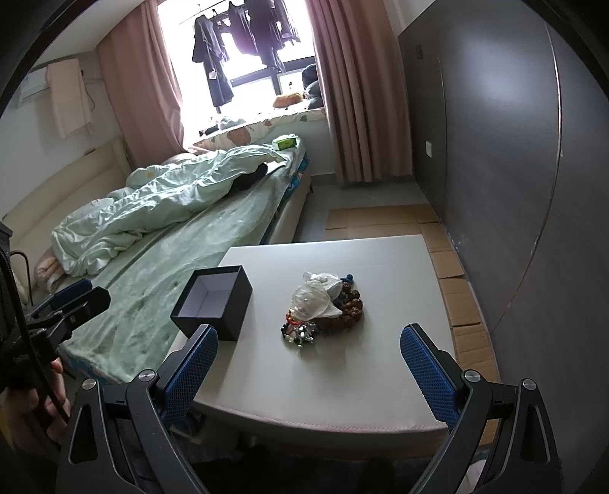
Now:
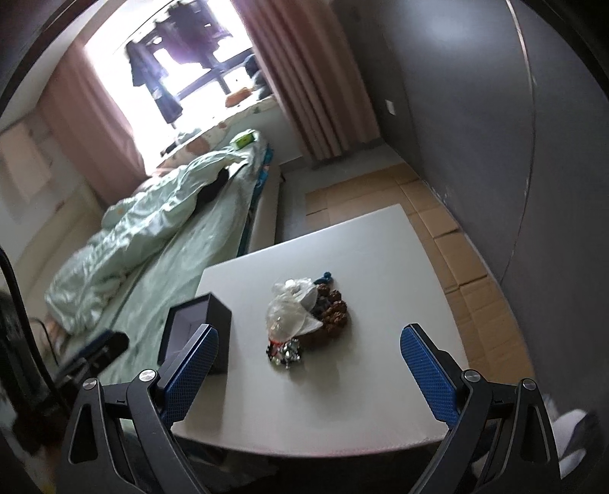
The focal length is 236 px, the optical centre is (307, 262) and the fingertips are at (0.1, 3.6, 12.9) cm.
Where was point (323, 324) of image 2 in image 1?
[342, 314]
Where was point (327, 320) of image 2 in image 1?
[346, 311]
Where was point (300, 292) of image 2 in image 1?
[328, 283]
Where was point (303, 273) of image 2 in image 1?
[327, 270]
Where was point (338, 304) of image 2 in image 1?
[356, 301]
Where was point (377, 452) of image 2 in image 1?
[368, 433]
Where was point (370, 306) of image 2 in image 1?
[383, 309]
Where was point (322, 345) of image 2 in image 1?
[336, 331]
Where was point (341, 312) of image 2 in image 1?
[358, 308]
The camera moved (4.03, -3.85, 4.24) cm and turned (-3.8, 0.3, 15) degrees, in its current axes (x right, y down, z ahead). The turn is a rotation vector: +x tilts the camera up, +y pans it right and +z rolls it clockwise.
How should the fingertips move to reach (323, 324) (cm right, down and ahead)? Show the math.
In image 1: (342, 314)
Lens distortion: small
Without the rotation = (342, 314) rotated by (3.8, -0.3, -15) degrees = (350, 287)
Shift in y = 287 - 324 = -37 px
Pixels from centre = 287 - 262 = 25 px
Depth = (focal length * move down - pixels from centre * move ahead) / shift = (236 * (-3.85) - 25 * 4.24) / (-37) = (-908.6 - 106) / (-37) = -1014.6 / (-37) = 27.4 cm
Right of the camera ≈ 1.9 cm
Down from the camera ≈ 7.5 cm
Offset = (right, down, depth) - fingertips = (1.9, 7.5, 27.4) - (0.1, 3.6, 12.9) = (1.8, 3.9, 14.5) cm
Between the fingers? no
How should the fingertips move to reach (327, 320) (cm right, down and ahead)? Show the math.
In image 1: (346, 311)
Lens distortion: small
Without the rotation = (346, 311) rotated by (3.8, -0.3, -15) degrees = (354, 284)
Shift in y = 284 - 320 = -36 px
Pixels from centre = 284 - 262 = 22 px
Depth = (focal length * move down - pixels from centre * move ahead) / shift = (236 * (-3.85) - 22 * 4.24) / (-36) = (-908.6 - 93.28) / (-36) = -1001.88 / (-36) = 27.8 cm
Right of the camera ≈ 2.4 cm
Down from the camera ≈ 7.0 cm
Offset = (right, down, depth) - fingertips = (2.4, 7.0, 27.8) - (0.1, 3.6, 12.9) = (2.3, 3.4, 14.9) cm
Between the fingers? no
